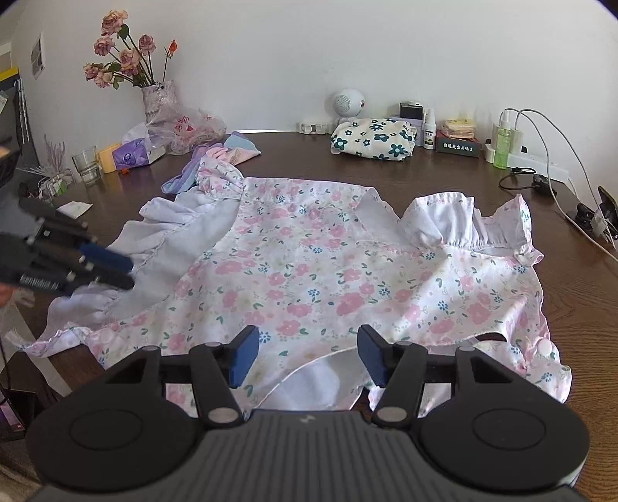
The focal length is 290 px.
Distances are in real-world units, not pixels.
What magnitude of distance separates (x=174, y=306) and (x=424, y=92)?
0.708 m

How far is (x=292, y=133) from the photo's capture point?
0.757m

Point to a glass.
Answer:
(87, 164)

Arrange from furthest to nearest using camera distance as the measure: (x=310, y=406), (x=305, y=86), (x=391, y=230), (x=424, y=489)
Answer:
(x=305, y=86) > (x=391, y=230) > (x=310, y=406) > (x=424, y=489)

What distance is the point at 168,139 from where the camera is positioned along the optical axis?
68.8 centimetres

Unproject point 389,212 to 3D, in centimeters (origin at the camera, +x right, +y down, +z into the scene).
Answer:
(9.6, -5.9, 33.3)

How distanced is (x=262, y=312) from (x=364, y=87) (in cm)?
66.9

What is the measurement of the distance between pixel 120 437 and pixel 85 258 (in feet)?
0.781

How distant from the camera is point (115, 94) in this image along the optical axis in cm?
97.8

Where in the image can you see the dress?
(309,270)

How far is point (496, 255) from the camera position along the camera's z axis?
256 mm

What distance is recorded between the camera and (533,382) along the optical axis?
13.9 cm

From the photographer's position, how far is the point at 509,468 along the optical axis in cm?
3.2

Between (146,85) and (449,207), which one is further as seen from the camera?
(146,85)

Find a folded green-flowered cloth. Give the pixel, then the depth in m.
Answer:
(373, 143), 0.501 m

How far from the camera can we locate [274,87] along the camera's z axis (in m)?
0.731

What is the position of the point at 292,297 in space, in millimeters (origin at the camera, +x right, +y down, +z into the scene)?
(-14, 30, 239)

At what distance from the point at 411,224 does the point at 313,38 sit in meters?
0.653

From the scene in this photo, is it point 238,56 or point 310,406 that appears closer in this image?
point 310,406

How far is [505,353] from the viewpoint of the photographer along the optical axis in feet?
0.527
